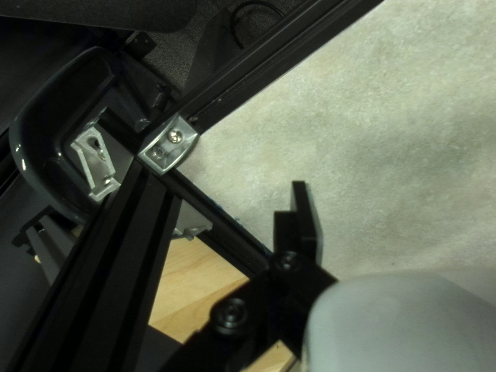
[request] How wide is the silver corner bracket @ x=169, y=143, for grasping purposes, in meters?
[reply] 0.023 meters, roughly.
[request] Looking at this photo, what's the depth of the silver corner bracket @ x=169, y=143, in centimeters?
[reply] Around 22.6 centimeters.
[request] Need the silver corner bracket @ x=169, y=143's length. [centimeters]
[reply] Roughly 3.4 centimeters at its longest.
